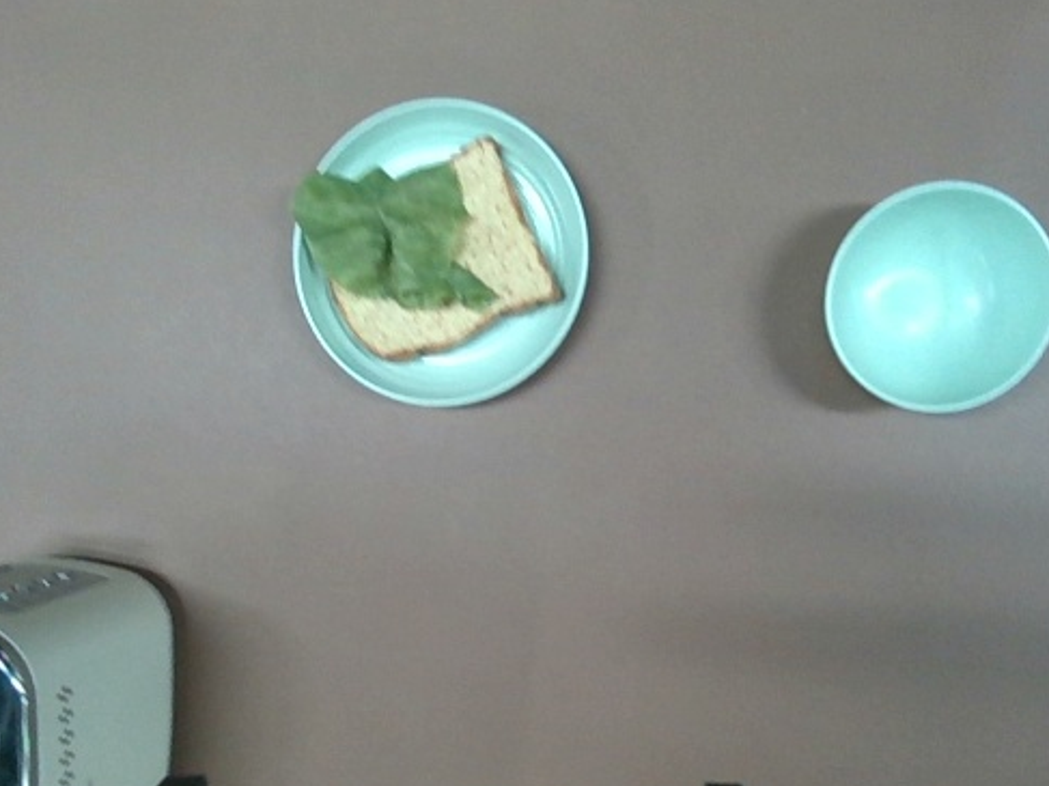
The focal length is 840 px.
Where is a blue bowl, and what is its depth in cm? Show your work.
Position in the image: (944, 278)
Opposite edges: (864, 216), (1024, 376)
Span in pixels = sqrt((1024 - 864)^2 + (376 - 216)^2) = 226 px
Real span ≈ 13.6 cm
Depth = focal length * real span / span in pixels = 840 * 13.6 / 226 = 50.5 cm
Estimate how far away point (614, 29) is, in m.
0.552
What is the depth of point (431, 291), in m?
0.549
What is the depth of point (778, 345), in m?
0.563
